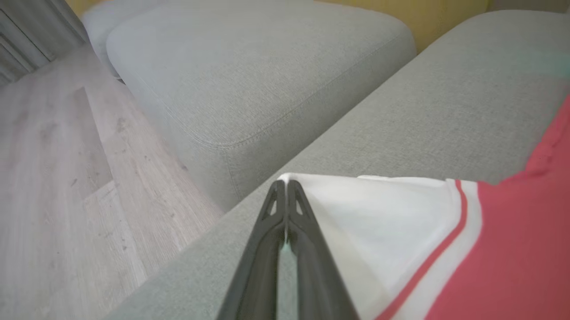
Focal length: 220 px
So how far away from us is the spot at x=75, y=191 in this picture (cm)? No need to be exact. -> 82 cm
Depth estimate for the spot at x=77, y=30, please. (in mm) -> 2189 mm
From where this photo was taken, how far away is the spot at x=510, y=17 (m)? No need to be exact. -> 0.36 m
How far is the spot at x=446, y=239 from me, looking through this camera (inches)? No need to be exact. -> 6 in
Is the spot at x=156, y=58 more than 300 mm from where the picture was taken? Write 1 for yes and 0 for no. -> 1
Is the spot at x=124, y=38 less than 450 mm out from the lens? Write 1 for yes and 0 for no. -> 0
